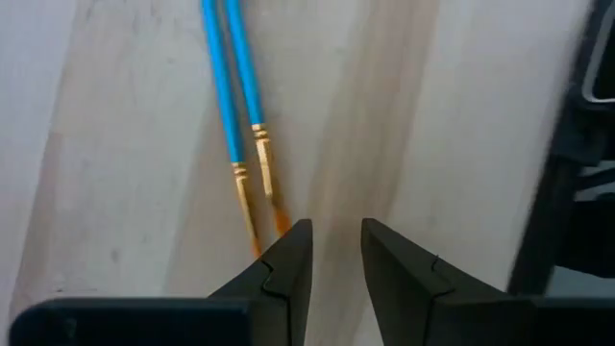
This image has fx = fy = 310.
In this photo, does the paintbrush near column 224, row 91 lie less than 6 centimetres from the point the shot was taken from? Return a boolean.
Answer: false
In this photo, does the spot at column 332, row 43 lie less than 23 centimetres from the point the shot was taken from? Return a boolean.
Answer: true
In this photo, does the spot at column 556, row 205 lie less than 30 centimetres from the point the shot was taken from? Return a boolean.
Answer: true
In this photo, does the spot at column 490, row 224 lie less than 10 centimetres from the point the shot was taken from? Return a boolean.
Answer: false
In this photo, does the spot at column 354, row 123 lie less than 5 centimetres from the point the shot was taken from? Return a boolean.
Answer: false
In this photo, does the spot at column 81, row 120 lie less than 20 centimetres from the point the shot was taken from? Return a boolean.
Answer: true
